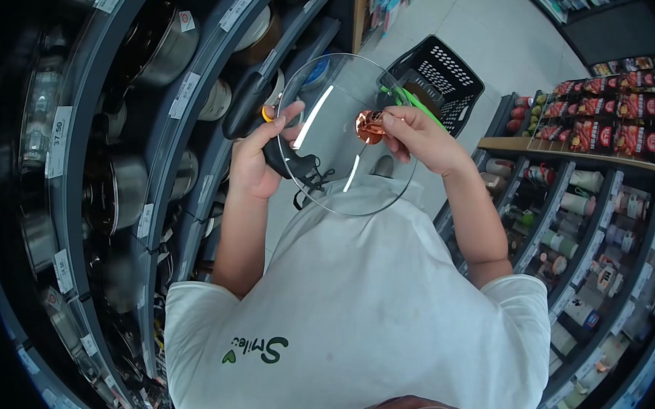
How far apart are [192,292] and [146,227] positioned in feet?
1.05

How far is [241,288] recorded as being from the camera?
356 mm

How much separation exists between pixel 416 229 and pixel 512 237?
0.85m

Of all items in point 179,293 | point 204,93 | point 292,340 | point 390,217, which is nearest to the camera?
point 292,340

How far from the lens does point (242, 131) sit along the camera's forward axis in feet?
0.91

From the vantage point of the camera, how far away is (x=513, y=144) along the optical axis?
3.066 ft

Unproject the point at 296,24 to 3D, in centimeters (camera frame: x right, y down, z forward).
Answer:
(-10.8, -55.6, 56.5)

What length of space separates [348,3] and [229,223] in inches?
37.44

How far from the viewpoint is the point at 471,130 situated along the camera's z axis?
4.236 ft

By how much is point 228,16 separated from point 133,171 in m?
0.39

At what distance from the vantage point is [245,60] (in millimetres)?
589

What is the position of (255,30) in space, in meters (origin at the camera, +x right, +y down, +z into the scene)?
(-0.206, -0.471, 0.489)

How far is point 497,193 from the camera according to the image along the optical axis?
1.03 m

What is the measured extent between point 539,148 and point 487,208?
0.87 meters

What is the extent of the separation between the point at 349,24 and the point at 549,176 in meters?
1.14

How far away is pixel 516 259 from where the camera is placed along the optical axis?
0.71 m

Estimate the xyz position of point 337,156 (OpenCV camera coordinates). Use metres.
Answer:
(0.061, -0.315, 1.518)

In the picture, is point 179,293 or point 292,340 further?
point 179,293

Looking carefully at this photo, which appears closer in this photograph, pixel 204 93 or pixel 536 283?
pixel 536 283

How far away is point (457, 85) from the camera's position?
97.4 cm

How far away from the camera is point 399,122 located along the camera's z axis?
263mm

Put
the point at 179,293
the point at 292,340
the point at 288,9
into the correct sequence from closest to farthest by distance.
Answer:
the point at 292,340 → the point at 179,293 → the point at 288,9

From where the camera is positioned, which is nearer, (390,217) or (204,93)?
(390,217)
